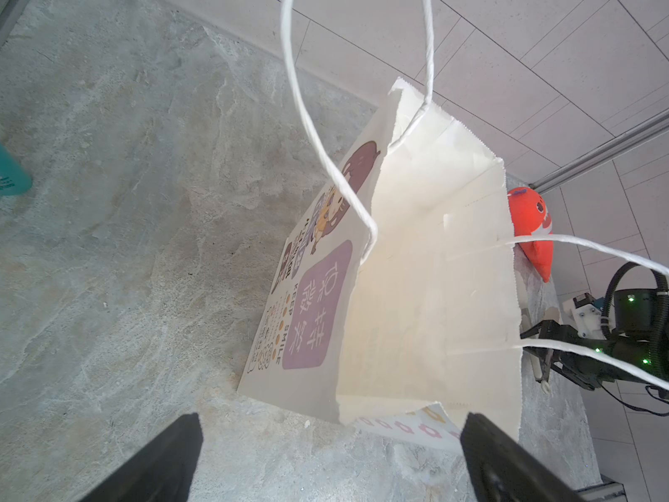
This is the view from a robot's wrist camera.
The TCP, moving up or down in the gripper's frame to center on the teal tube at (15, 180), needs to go 3.4 cm up.
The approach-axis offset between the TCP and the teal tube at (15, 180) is 22.9 cm.
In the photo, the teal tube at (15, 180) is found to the left of the gripper.
